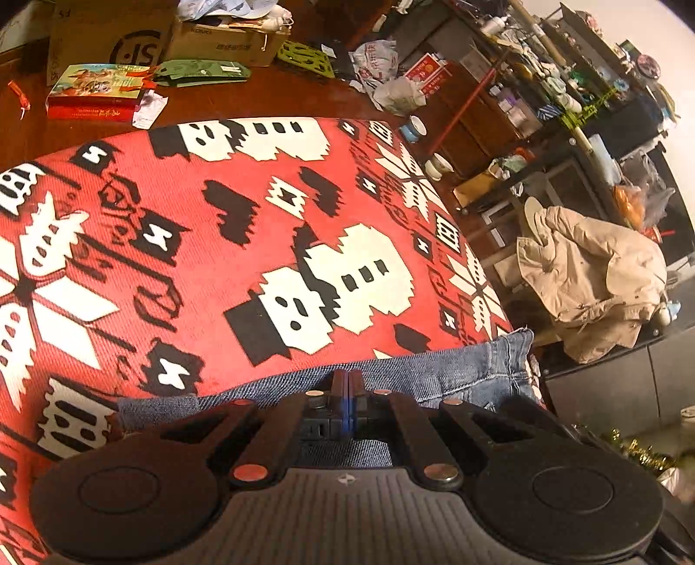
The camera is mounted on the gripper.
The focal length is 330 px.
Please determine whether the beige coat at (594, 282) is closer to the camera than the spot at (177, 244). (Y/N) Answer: N.
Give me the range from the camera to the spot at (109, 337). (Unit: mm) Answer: 91 mm.
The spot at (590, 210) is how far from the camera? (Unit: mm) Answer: 1246 mm.
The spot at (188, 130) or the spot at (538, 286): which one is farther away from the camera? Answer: The spot at (538, 286).
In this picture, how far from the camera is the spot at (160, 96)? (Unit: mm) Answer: 731 mm.
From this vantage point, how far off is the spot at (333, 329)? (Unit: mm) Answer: 158 mm.
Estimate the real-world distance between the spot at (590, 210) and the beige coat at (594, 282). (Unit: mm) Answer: 841 mm.
